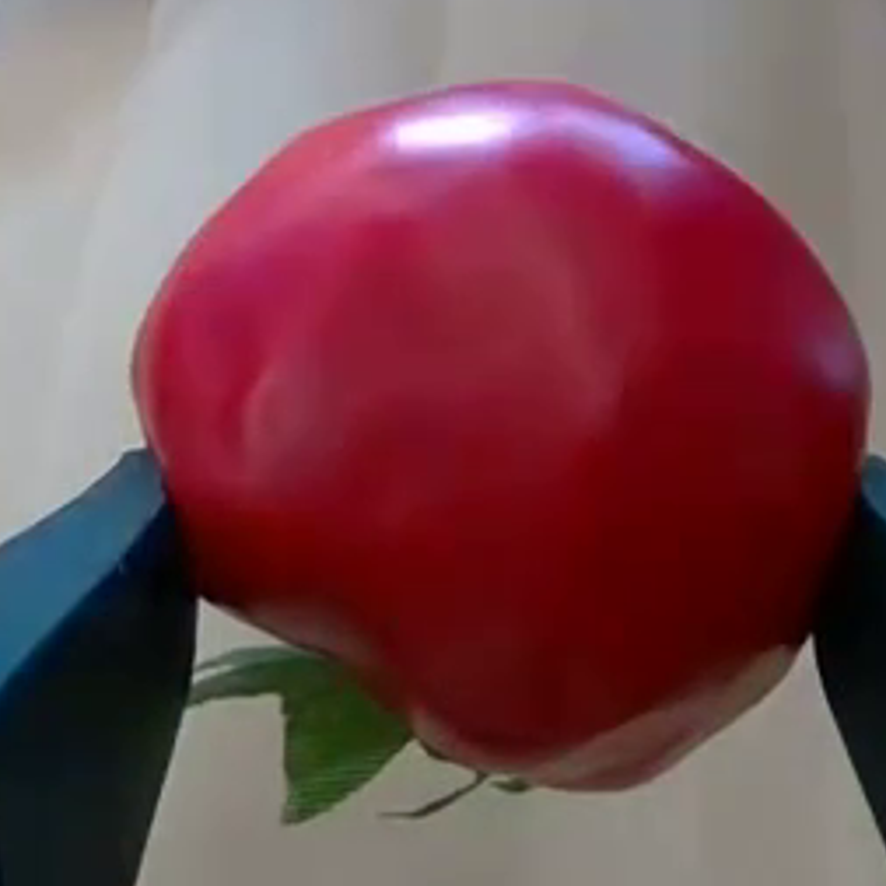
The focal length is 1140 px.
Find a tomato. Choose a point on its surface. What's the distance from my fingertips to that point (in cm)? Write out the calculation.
Where the fingertips would meet: pixel (514, 505), depth ≈ 11.0 cm
Tomato: pixel (506, 358), depth ≈ 8.6 cm
Ahead = object depth - fingertip depth = 8.6 - 11.0 = -2.4 cm
Right of the fingertips ≈ -0.3 cm
Down from the fingertips ≈ -1.5 cm
Total distance = √(ahead² + right² + down²) = √((-2.4)² + (-0.3)² + (-1.5)²) = 2.8 cm
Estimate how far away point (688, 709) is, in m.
0.091
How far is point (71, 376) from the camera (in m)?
0.307
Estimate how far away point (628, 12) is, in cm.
39.2
